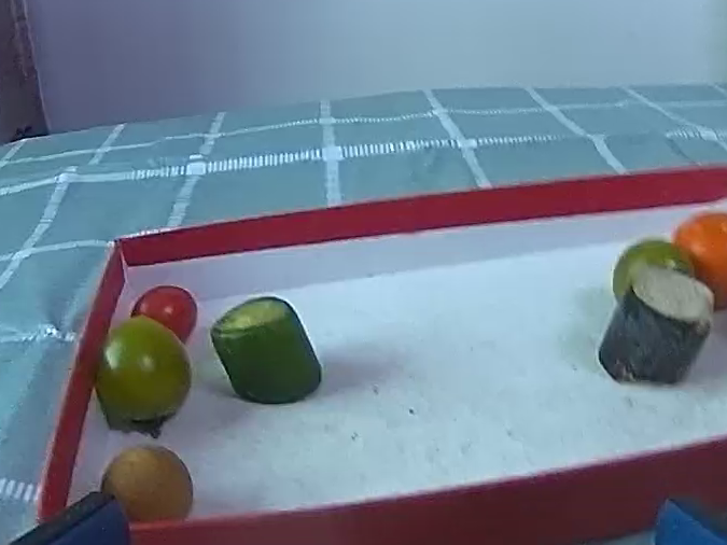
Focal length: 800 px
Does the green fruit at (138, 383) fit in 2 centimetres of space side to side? nope
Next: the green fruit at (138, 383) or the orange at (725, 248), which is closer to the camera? green fruit
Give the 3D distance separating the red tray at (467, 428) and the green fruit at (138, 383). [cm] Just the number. 11.2
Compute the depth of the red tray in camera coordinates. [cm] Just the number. 26.7
